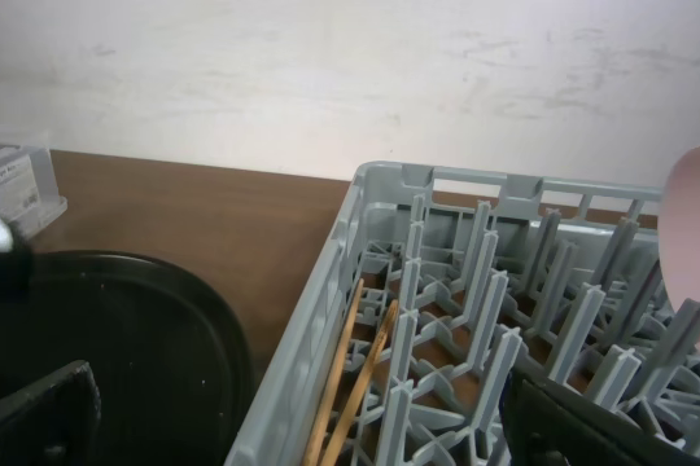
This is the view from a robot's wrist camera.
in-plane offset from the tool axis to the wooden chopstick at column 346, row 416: Right: 0.03 meters and down: 0.14 meters
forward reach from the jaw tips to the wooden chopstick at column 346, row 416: 0.11 meters
